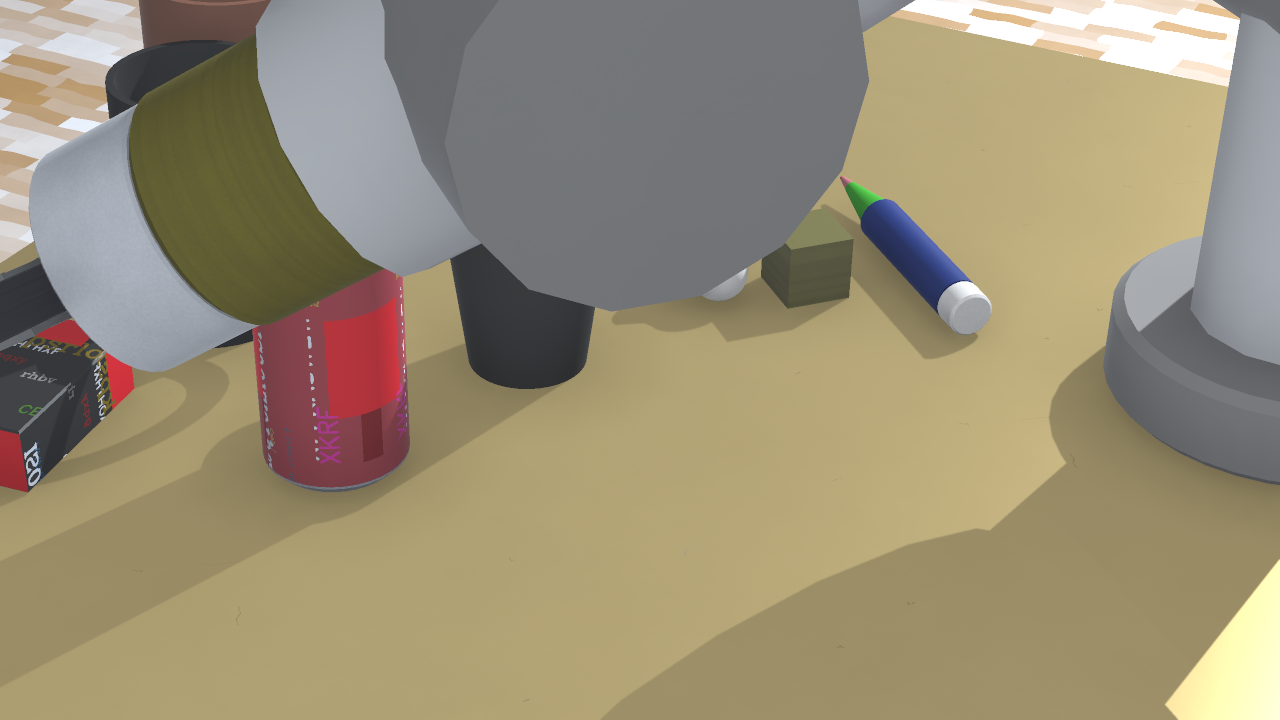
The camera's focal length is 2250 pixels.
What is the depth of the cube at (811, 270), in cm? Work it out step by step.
True size ≈ 3.8 cm
Edges: (780, 299), (850, 235)
Size in pixels = sqrt((850 - 780)^2 + (299 - 235)^2) = 95 px
Depth = focal length * true size / size in pixels = 2250 * 3.8 / 95 = 90.0 cm
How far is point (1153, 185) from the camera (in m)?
1.01
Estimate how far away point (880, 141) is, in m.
1.05
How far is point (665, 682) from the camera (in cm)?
71.8
